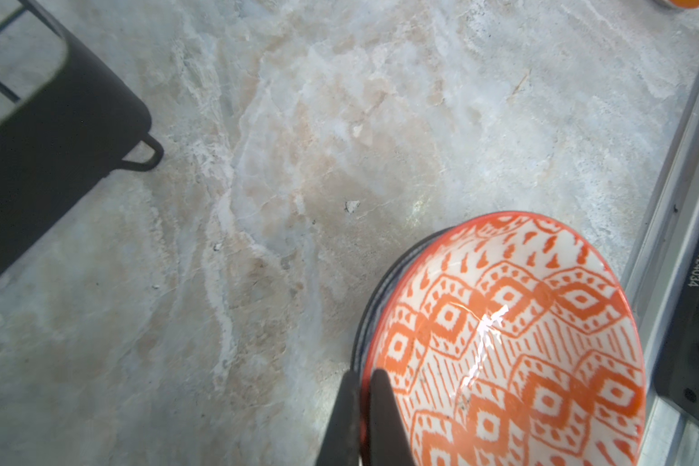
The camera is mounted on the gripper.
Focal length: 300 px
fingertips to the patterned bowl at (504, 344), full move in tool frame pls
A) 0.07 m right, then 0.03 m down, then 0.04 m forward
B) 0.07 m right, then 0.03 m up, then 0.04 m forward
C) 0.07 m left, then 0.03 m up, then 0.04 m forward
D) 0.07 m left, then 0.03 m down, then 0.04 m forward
A

